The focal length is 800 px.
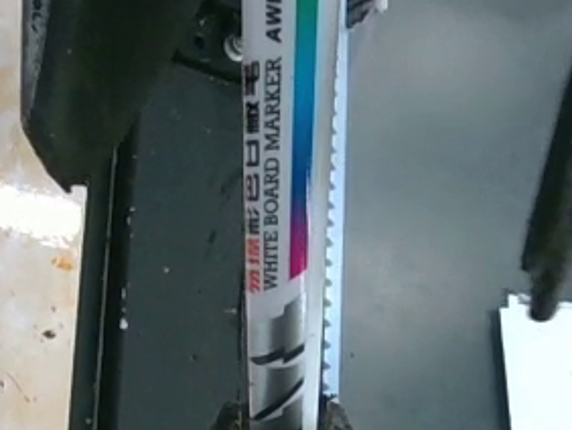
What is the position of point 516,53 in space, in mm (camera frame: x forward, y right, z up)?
(586, 164, 114)

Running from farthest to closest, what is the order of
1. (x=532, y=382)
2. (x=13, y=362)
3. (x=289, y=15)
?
(x=532, y=382) > (x=13, y=362) > (x=289, y=15)

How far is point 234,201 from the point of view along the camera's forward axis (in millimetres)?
394

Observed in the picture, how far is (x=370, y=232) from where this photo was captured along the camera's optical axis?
0.451 m

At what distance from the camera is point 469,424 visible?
473 millimetres

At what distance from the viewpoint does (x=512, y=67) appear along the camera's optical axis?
580mm

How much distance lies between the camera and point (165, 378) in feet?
1.144

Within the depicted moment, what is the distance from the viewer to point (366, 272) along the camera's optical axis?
0.443 m

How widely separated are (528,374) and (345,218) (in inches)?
7.03

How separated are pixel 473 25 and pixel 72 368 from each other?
371mm

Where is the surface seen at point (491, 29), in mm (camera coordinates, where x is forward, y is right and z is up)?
(572, 143, 127)

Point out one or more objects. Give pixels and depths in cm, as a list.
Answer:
- marker [291, 136]: 9.5 cm

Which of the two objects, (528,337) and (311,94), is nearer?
(311,94)

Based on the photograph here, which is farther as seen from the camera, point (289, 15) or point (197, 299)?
point (197, 299)

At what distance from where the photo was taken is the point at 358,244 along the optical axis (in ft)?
1.452

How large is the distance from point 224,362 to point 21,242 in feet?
0.354

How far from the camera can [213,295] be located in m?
0.374

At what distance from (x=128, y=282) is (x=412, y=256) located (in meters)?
0.189
